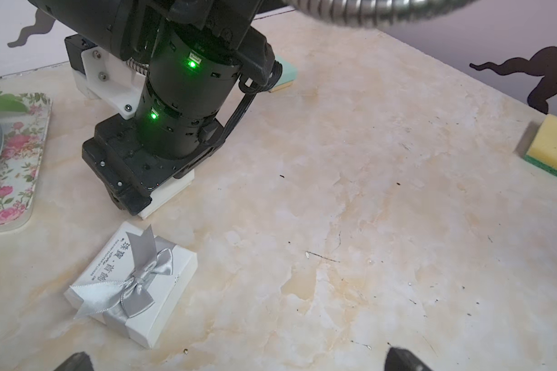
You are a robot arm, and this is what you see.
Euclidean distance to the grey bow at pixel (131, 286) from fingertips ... 0.158 m
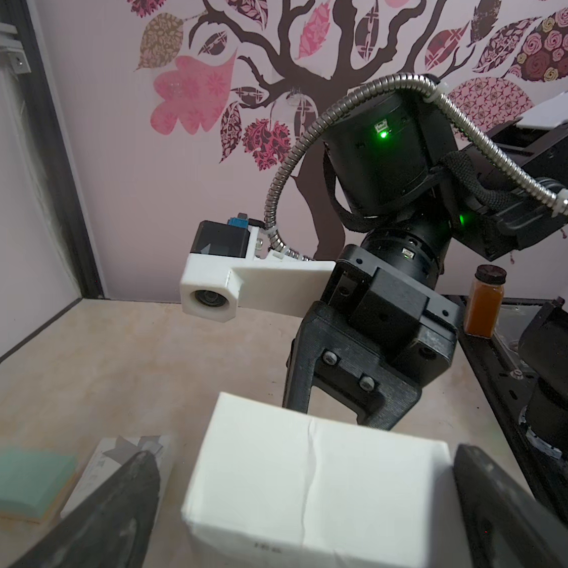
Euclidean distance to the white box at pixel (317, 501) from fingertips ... 0.011 m
